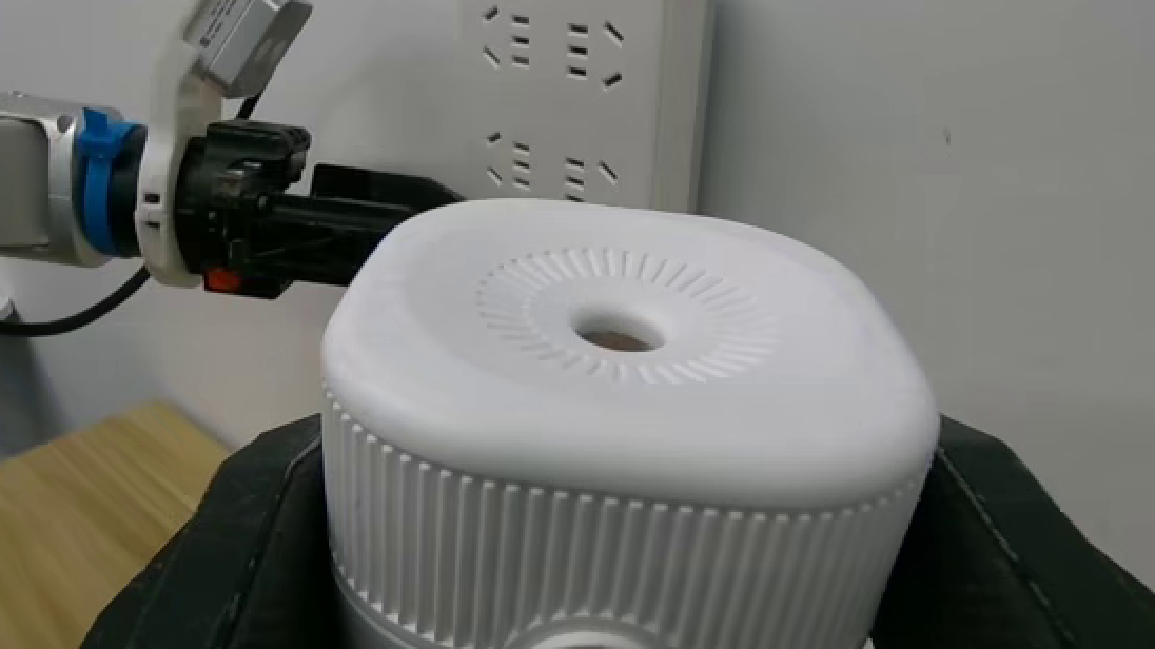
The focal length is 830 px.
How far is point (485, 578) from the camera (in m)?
0.07
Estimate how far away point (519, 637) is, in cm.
6.7
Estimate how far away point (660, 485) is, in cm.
6.1
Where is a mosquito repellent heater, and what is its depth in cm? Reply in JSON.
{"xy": [624, 508], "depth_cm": 6.2}
